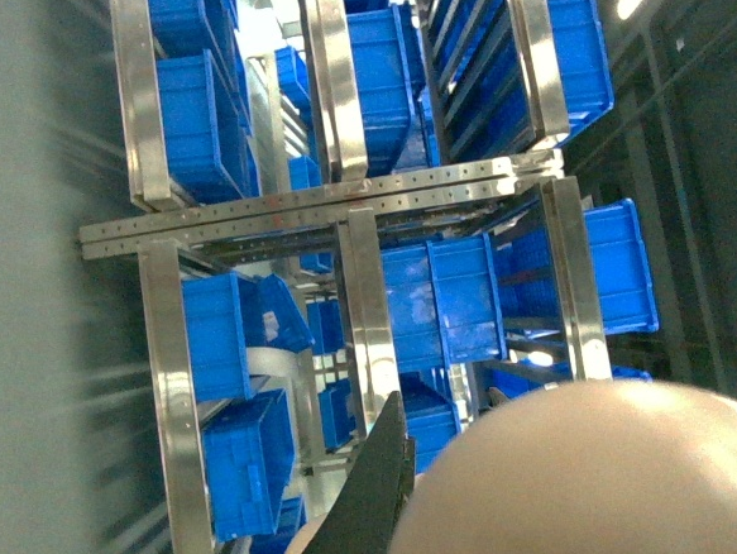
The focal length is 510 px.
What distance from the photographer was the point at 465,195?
1499mm

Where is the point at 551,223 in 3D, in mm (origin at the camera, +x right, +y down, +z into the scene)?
(495, -146, 1357)

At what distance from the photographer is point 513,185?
148.8cm

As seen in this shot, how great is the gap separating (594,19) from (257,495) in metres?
1.641

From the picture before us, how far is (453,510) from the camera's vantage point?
60mm

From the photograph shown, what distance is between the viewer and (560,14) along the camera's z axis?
144.3cm

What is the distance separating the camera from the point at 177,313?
1.376 metres

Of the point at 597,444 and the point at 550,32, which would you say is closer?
the point at 597,444

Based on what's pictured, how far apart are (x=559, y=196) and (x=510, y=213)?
23.3 cm

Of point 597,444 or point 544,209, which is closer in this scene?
point 597,444

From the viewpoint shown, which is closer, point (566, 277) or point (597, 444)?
point (597, 444)

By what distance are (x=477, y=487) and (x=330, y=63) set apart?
1473mm

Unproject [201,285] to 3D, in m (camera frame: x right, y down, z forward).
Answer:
(-0.461, 0.023, 1.416)

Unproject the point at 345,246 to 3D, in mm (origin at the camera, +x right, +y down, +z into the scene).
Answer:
(-60, -82, 1351)

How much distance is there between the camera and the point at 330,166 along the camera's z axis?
1.402m

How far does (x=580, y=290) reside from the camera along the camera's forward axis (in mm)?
1321

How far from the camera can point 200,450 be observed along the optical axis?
4.448 feet

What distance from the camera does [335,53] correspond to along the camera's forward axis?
55.06 inches

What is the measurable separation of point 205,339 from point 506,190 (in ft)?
3.141

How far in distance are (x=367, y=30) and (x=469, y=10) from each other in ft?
1.963

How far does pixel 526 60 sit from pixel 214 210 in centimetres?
99.1
